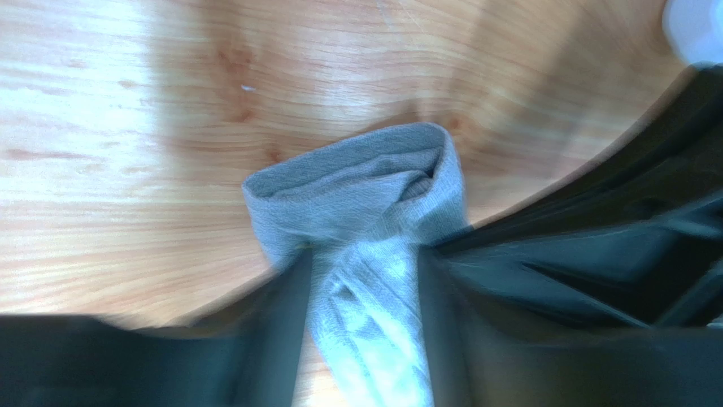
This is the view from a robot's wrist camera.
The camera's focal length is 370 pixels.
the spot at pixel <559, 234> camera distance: 12 cm.
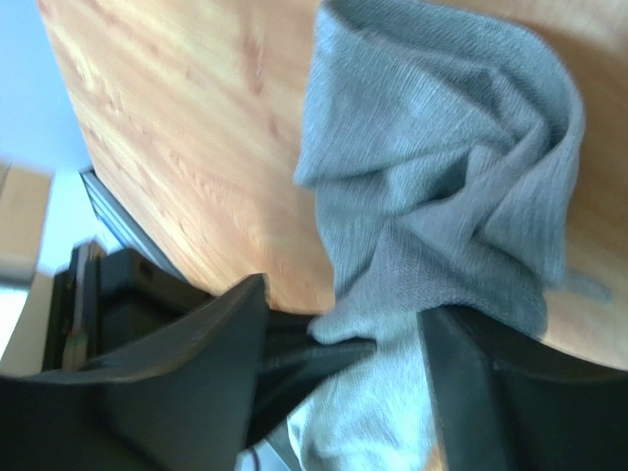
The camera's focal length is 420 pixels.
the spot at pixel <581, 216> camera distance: 11 cm.
